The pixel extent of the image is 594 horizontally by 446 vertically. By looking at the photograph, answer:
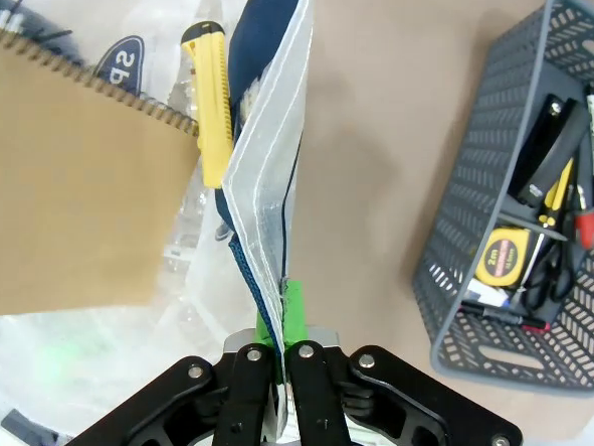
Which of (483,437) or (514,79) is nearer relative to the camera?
(483,437)

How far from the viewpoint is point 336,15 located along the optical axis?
31.5cm

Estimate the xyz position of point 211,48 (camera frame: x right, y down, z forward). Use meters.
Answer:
(-0.062, -0.127, 0.240)

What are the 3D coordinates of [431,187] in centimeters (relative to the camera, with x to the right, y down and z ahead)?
(13.3, -3.5, 34.3)

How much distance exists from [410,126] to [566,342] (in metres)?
0.301

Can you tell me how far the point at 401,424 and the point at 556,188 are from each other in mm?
357

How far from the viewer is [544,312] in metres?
0.356

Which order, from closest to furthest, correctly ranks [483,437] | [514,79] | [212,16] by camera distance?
[483,437], [514,79], [212,16]

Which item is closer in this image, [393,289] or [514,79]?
[514,79]

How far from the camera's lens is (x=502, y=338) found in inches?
12.78

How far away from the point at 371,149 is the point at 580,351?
31.7cm

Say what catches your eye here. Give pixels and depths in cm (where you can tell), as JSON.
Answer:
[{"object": "yellow utility knife", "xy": [211, 107], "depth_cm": 23.9}, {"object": "brown spiral notebook", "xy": [60, 177]}, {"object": "dark grey lattice basket", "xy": [474, 278]}, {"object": "yellow tape measure", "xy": [505, 257], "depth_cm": 35.0}]

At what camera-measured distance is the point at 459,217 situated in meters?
0.274

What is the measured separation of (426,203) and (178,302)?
0.909ft

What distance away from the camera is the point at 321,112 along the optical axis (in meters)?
0.335

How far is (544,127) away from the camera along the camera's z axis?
1.015 ft

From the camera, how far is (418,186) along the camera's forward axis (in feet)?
1.127

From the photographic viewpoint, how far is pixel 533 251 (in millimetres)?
345
